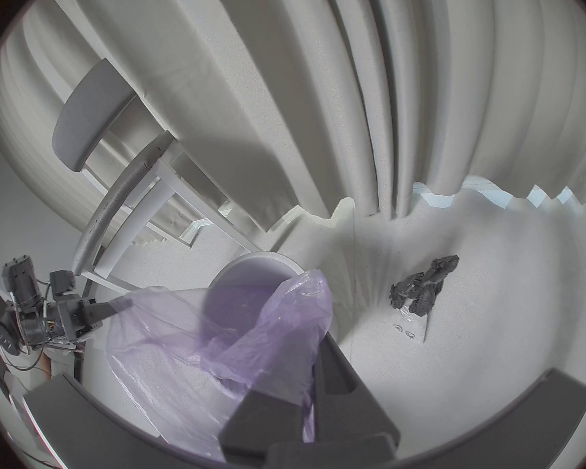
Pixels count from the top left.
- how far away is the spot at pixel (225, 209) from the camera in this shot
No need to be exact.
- The scene depth at the spot at pixel (225, 209) is 856 millimeters.
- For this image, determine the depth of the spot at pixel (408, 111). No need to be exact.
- The camera is separated from the spot at pixel (408, 111) by 201 millimeters.
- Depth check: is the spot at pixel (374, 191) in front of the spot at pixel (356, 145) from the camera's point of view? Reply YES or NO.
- NO
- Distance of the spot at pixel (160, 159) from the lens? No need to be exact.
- From the viewpoint of this photo, the spot at pixel (160, 159) is 260 millimeters away.
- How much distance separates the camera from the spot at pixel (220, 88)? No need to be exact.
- The z-distance from the camera to the spot at pixel (220, 88) is 297 millimeters.
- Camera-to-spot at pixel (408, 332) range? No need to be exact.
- From where the picture was taken, the spot at pixel (408, 332) is about 290 millimeters away.
